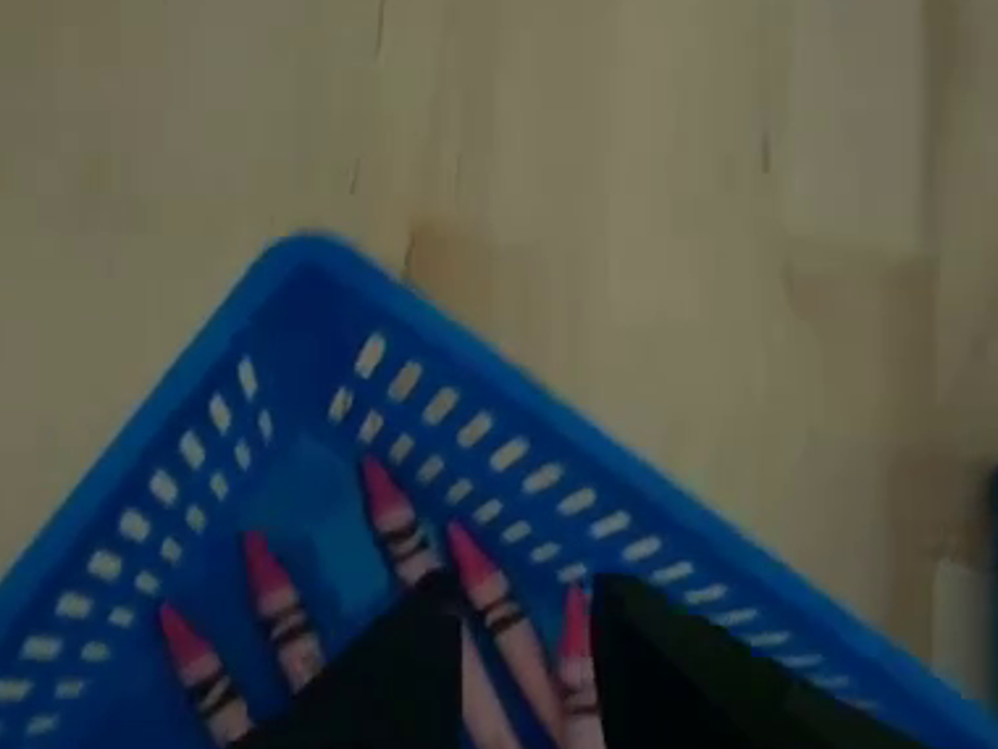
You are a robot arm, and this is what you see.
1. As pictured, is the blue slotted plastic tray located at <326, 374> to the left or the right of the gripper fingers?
left
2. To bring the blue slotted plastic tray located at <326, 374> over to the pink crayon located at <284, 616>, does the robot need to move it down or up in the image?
down
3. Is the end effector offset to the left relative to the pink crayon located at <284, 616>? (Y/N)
N
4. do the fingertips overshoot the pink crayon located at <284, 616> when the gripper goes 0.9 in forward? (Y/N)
N
